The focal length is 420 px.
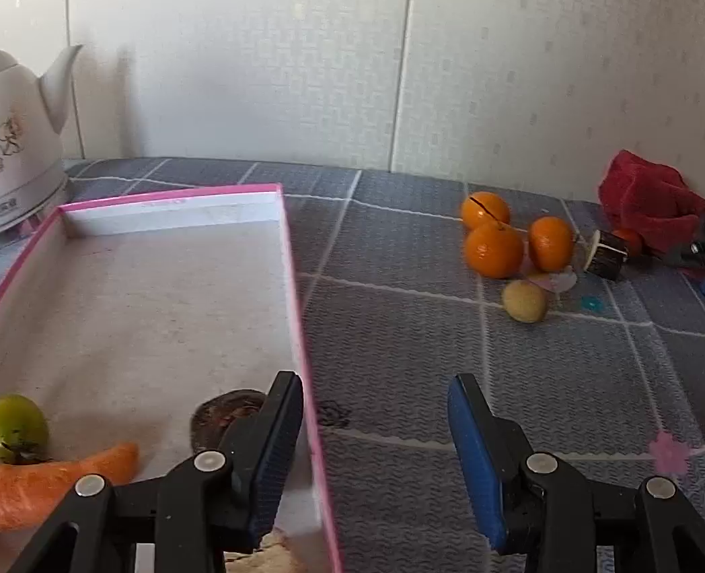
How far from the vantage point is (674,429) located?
0.557 feet

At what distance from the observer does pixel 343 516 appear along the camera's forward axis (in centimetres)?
14.5

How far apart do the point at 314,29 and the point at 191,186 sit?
188 millimetres

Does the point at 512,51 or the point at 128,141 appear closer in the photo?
the point at 512,51

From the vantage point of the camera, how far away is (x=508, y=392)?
7.76 inches

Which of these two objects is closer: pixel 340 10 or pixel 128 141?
pixel 340 10

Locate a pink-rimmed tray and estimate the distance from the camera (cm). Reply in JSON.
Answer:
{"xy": [220, 309], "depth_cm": 23.2}

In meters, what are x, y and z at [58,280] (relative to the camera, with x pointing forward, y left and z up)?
(0.242, 0.211, 0.003)

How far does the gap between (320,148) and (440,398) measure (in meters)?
0.30

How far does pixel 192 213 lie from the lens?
296 millimetres

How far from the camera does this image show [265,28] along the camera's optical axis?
0.34m

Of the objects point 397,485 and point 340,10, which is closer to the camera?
point 397,485

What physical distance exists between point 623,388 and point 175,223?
1.074ft

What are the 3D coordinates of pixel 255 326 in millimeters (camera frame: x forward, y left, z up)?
(224, 53, -22)

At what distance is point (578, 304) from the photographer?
0.25m

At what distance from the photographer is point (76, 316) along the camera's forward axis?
21.7 centimetres

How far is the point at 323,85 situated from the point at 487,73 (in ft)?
0.52

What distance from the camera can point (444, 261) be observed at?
0.936 ft
